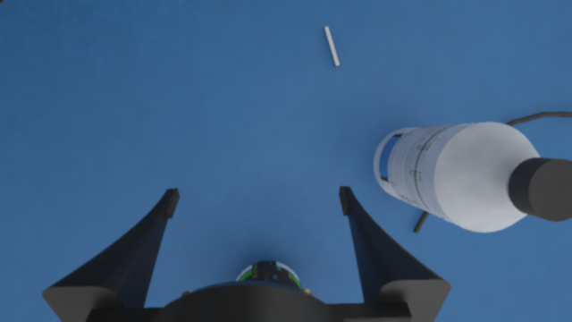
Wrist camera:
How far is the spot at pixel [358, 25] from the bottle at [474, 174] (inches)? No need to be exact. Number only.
7
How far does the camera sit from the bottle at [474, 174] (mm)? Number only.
181
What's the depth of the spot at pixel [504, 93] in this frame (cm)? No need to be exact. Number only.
31
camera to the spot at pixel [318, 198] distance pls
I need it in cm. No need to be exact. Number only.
31
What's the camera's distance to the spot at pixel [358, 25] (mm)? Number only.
300
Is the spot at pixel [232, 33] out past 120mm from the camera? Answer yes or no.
Yes
